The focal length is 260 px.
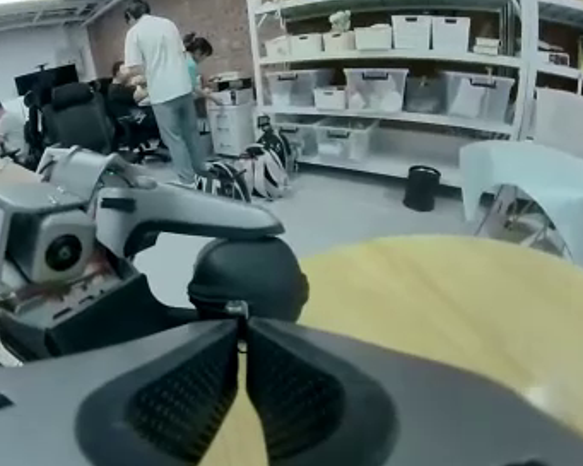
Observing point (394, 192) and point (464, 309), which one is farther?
point (394, 192)

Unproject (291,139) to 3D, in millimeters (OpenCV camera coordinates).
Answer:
(15, -777, 2059)

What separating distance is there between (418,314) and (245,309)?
186 mm

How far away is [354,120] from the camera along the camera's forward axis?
1.953m

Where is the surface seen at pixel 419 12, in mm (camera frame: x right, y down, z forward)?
(1103, -1660, 1541)

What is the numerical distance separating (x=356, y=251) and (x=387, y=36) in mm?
1707

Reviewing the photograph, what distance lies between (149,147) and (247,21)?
1.906 metres

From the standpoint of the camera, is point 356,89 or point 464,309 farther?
point 356,89

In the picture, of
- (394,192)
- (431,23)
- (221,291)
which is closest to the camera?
(221,291)

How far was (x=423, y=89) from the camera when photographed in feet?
4.932

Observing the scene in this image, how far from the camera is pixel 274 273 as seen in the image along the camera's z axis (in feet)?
0.468

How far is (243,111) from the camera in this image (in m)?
2.422

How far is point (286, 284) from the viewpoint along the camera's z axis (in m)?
0.147

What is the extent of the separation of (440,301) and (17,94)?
5.826m

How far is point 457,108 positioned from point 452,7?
0.900m

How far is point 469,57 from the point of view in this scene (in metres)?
1.236

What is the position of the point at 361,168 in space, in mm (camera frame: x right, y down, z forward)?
(543, -482, 1931)

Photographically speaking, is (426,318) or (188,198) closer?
(188,198)

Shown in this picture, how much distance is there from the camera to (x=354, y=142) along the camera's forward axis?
5.954 ft

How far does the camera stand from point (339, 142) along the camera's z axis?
187.0cm

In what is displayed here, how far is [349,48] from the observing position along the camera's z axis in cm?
154.2

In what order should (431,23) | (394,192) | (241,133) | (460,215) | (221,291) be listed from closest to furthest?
(221,291) → (431,23) → (460,215) → (394,192) → (241,133)

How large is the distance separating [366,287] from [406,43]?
175.1cm
